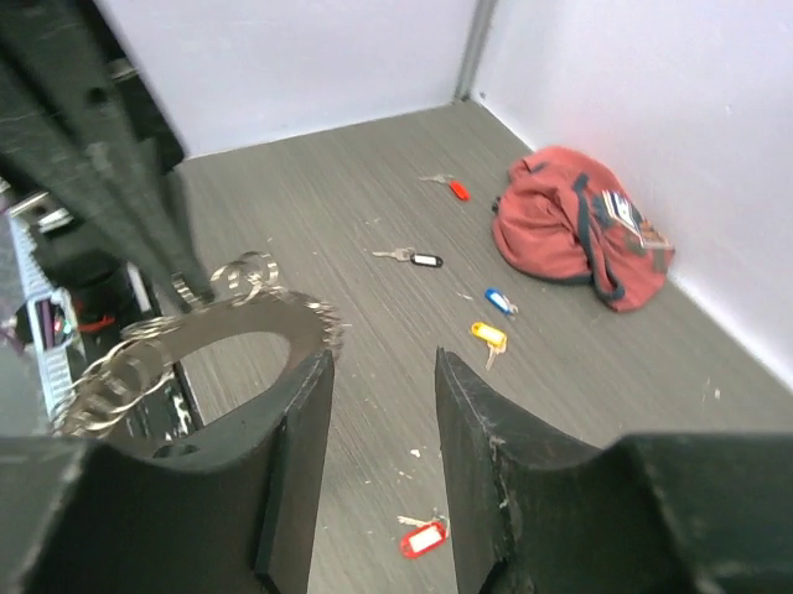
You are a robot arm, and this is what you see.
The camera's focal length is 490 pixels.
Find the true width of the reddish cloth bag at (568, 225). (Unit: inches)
~10.8 in
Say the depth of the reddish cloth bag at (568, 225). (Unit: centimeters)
~72.0 cm
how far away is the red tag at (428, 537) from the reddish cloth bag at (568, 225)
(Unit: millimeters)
~479 mm
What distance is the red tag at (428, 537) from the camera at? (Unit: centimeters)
~48.2 cm
